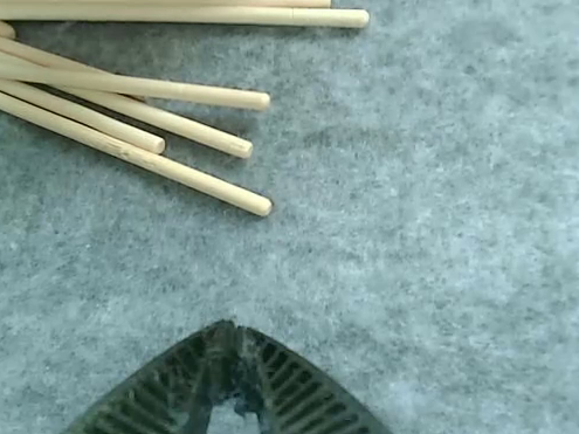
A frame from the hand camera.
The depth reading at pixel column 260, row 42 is 18.4 cm.
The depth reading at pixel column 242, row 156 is 16.7 cm.
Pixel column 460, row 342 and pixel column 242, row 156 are 8.4 cm apart.
